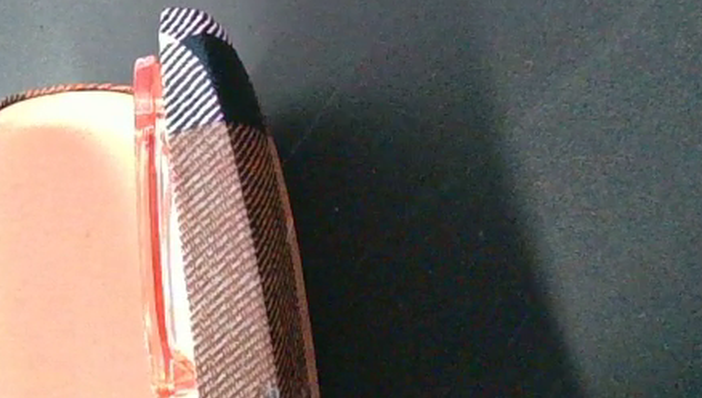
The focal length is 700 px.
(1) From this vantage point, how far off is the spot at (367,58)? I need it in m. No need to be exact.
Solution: About 0.15m.
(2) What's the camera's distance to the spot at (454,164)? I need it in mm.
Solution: I'd say 140mm.
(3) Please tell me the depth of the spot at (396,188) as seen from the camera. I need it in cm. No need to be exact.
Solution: I'd estimate 15cm.
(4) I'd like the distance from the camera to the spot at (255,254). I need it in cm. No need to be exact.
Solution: 10cm from the camera.
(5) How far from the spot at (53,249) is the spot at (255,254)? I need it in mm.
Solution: Roughly 77mm in a straight line.
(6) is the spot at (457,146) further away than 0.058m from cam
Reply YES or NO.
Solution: YES.
